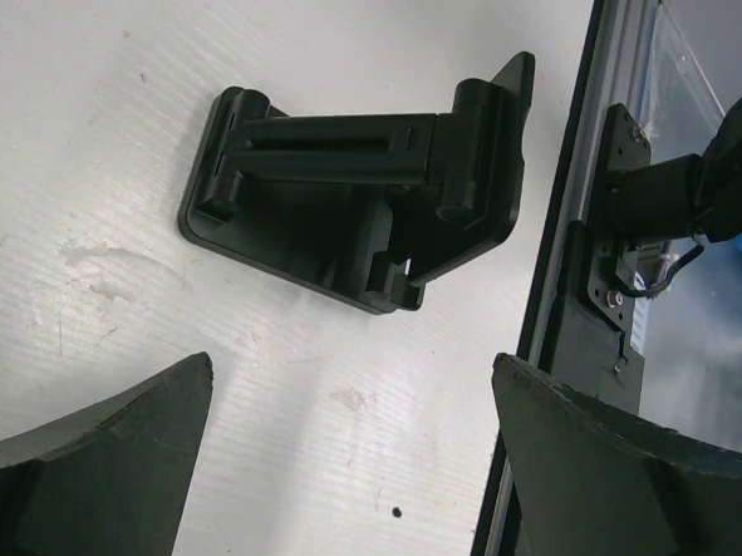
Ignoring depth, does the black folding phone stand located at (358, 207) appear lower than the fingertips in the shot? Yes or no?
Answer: No
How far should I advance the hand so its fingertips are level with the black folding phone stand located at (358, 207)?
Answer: 10.5 centimetres
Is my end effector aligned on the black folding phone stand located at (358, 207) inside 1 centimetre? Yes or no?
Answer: No
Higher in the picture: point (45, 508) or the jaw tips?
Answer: The jaw tips
